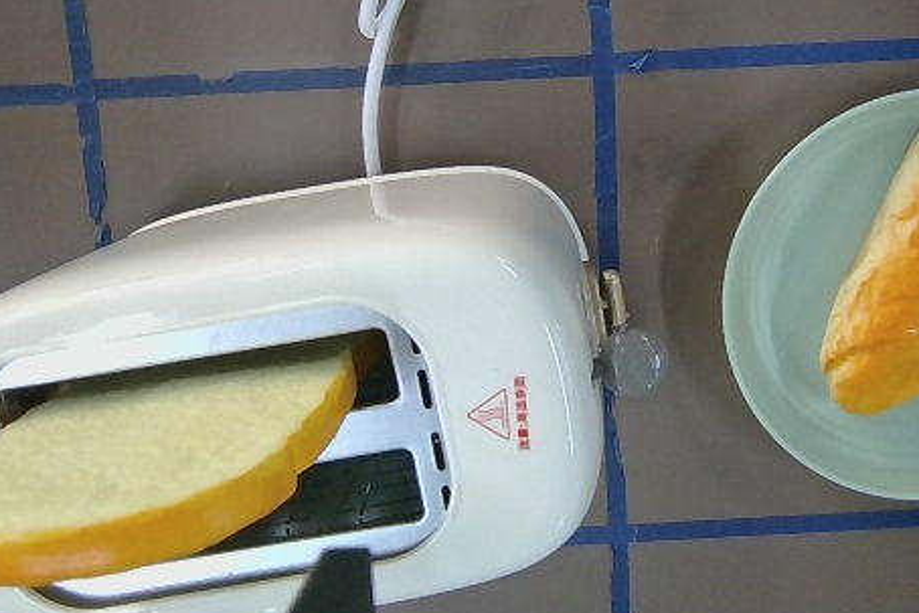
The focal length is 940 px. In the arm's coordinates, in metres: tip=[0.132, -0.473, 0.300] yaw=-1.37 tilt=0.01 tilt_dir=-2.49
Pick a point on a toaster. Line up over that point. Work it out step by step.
Toaster: at (450, 274)
Spot straight below the gripper: (616, 337)
Gap right in the picture: about -0.053 m
Gap up in the picture: about 0.028 m
Picture right, in the arm's axes = (cos(yaw), sin(yaw)) = (cos(-1.37), sin(-1.37)) = (0.199, -0.980)
Picture up, in the arm's axes = (-sin(yaw), cos(yaw)) = (0.980, 0.199)
Move = gap right * picture right + gap up * picture up = -0.053 * (0.199, -0.980) + 0.028 * (0.980, 0.199) = (0.017, 0.058) m
New position = tip + move = (0.132, -0.473) + (0.017, 0.058) = (0.149, -0.415) m
Length of the move = sqrt(0.017^2 + 0.058^2) = 0.060 m
Lined up to begin with (within 0.02 m)? 0.060 >= 0.02, so no
